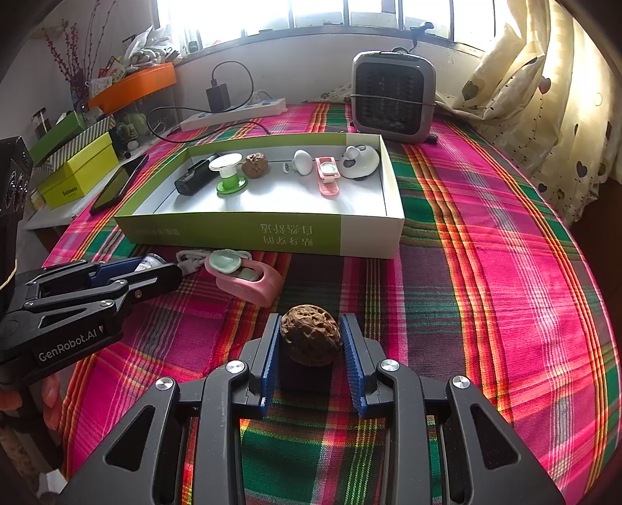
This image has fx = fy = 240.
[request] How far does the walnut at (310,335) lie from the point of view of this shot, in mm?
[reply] 99 mm
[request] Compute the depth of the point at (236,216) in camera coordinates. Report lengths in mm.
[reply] 145 mm
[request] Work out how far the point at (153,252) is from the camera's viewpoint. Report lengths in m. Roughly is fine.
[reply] 0.18 m
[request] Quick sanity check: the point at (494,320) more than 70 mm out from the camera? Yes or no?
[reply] yes
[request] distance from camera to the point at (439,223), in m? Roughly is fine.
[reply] 0.18 m
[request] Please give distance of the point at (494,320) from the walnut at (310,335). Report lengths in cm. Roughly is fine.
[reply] 12 cm
